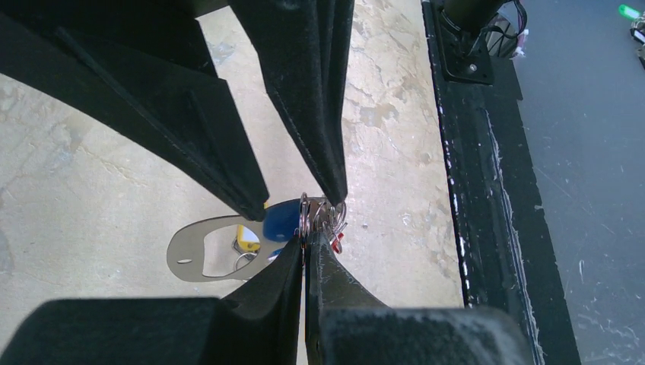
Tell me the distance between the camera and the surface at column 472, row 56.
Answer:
41.9 cm
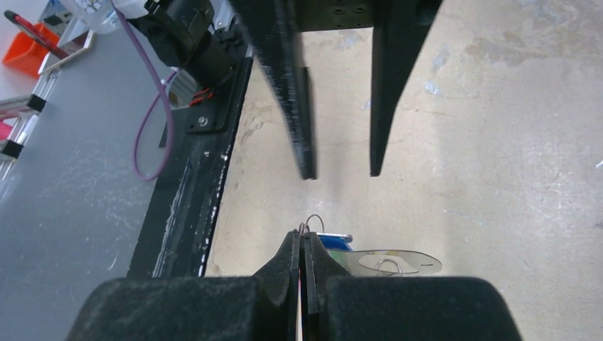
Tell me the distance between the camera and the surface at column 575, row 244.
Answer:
24.0 cm
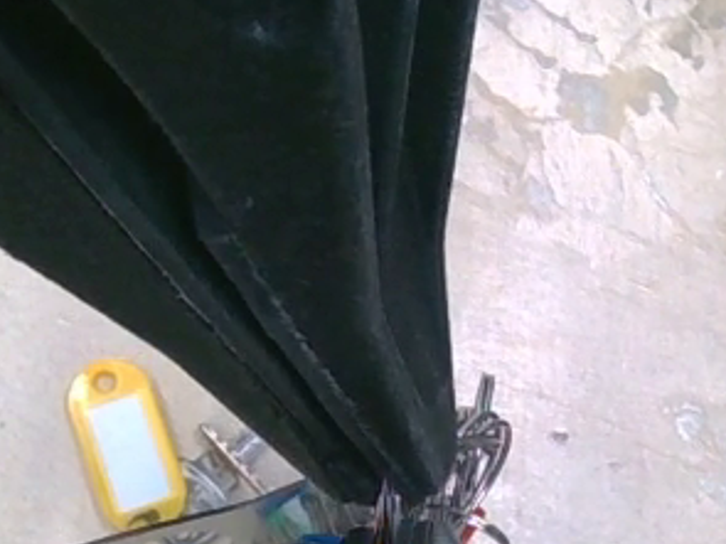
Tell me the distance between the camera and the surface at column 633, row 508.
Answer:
31.0 cm
